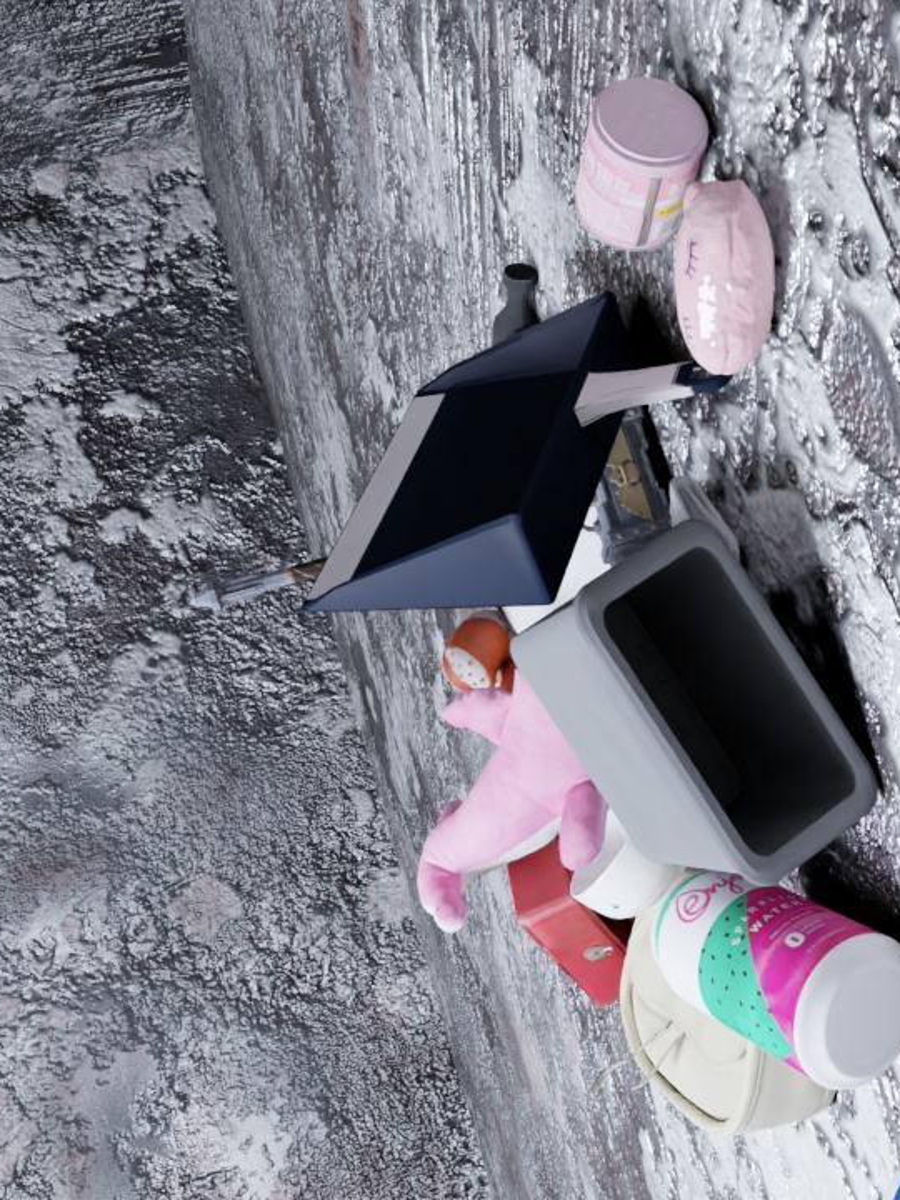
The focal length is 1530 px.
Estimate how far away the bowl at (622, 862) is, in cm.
108.1
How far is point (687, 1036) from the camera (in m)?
1.010
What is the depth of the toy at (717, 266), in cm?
83.4
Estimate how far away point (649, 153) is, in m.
0.843
